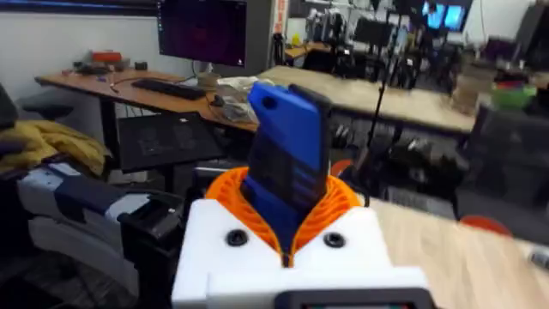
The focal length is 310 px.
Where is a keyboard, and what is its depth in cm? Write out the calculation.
Pixel: (190, 93)
Edge pixels: (132, 82), (204, 95)
Size in the image = sqrt((204 - 132)^2 + (95 - 82)^2) = 73 px
True size: about 39.7 cm
Depth = focal length * true size / size in the image = 310 * 39.7 / 73 = 168.6 cm
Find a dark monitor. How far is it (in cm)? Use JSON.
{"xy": [201, 24], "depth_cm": 170.6}
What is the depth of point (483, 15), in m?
5.131
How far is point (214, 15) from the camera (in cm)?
165.0
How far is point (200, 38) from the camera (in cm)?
173.2
